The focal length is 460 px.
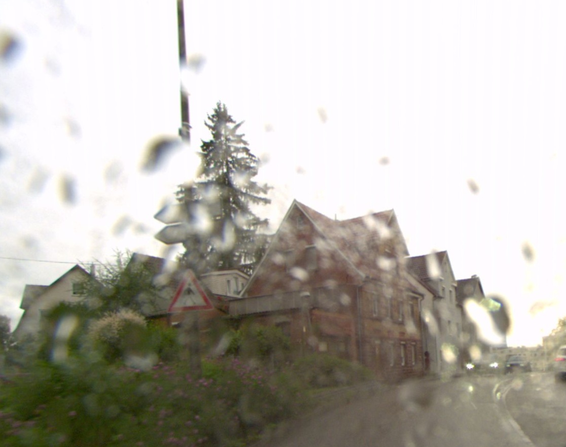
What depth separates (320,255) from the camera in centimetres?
2730

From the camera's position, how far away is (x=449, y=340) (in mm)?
36363

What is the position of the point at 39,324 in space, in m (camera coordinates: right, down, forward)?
(-21.72, 9.58, 46.69)

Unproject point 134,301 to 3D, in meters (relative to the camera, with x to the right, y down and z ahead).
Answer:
(-7.97, 4.44, 27.57)

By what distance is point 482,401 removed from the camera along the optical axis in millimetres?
12083

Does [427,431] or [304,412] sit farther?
[304,412]

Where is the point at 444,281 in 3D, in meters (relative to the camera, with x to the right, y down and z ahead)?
(13.75, 4.56, 37.60)

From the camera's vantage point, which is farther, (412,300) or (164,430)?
(412,300)

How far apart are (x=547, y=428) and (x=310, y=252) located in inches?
819

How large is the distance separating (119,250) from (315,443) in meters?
23.5

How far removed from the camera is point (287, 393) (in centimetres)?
945

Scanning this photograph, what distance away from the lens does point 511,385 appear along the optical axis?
17.3 meters

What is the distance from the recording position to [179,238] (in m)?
8.86

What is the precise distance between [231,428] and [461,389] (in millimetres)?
12814

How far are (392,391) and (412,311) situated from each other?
48.8ft

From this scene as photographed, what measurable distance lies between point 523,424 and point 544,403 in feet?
12.4

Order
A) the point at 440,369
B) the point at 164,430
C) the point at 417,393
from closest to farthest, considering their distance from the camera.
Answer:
the point at 164,430, the point at 417,393, the point at 440,369

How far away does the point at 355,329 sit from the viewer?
23.4m

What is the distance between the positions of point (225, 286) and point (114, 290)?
26.7 feet

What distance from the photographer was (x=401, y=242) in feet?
101

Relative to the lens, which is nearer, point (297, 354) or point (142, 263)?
point (297, 354)

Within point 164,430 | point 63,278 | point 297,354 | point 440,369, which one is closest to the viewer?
point 164,430

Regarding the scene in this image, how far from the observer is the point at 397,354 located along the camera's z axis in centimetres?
2708
